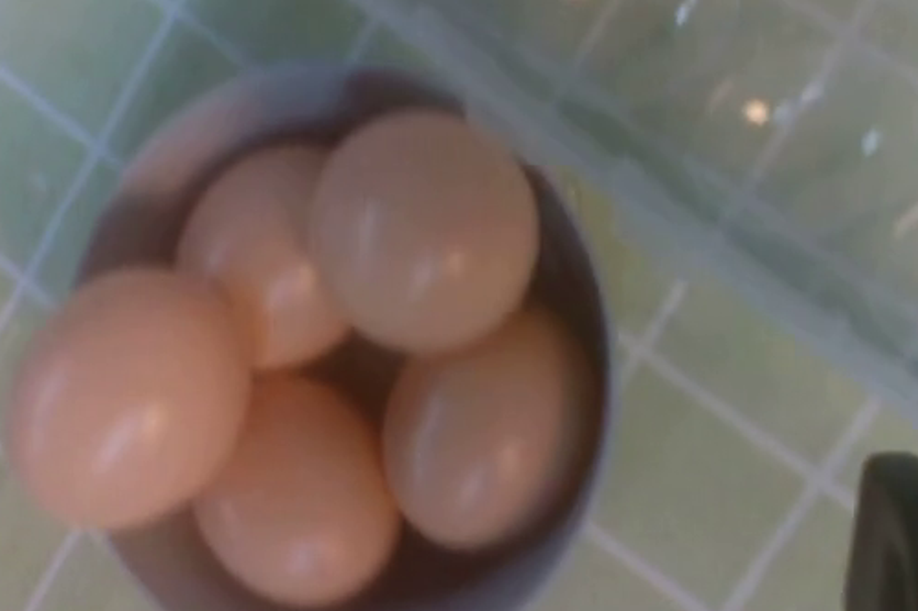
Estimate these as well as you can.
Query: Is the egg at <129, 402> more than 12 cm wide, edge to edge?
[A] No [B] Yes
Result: [A]
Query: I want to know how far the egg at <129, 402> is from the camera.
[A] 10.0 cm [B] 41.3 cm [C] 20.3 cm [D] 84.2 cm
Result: [C]
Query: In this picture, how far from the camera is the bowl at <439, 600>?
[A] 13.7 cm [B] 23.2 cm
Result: [B]
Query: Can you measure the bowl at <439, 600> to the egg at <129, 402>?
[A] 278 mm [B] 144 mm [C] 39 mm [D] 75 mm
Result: [D]
